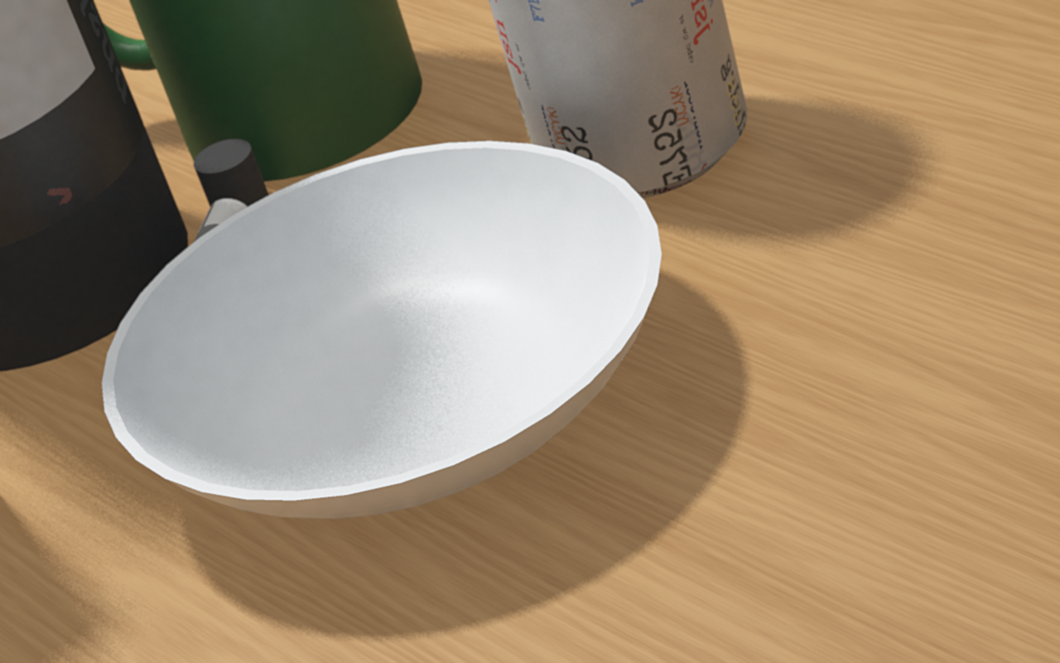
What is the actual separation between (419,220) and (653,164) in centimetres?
6.6

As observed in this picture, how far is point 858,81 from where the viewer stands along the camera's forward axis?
0.668 meters

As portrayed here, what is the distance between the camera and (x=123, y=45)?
736mm

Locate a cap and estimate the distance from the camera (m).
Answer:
(230, 172), 0.682 m

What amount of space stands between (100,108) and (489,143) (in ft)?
0.360

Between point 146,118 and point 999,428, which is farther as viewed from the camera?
point 146,118

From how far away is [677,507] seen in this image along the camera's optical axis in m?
0.539

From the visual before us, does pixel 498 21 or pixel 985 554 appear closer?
pixel 985 554

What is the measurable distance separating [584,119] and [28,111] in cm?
15.0

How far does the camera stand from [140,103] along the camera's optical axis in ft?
2.524

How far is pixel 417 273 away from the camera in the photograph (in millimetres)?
629

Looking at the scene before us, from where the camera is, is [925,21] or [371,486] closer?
[371,486]

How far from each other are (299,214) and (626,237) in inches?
3.92

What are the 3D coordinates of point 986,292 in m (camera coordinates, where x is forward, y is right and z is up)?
(0.575, 0.114, 0.010)

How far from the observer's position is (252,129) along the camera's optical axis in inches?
27.39

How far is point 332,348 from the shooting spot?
0.619 m

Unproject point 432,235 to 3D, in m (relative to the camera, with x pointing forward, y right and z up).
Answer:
(0.631, -0.027, 0.026)

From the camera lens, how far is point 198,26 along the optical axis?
676mm
